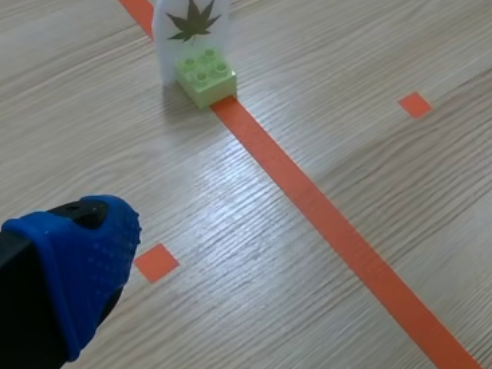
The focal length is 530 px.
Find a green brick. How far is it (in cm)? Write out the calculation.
Location: (204, 75)
Edge pixels: (183, 87), (230, 67)
Size in the image = √((230 - 183)² + (87 - 67)²) = 51 px
Physical size ≈ 3.6 cm
Distance from the camera = focal length × physical size / size in the image = 530 × 3.6 / 51 = 37.4 cm
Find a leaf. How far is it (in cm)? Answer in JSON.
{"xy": [196, 24], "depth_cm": 35.3}
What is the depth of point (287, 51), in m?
0.413
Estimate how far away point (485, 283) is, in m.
0.322
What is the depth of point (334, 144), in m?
0.369
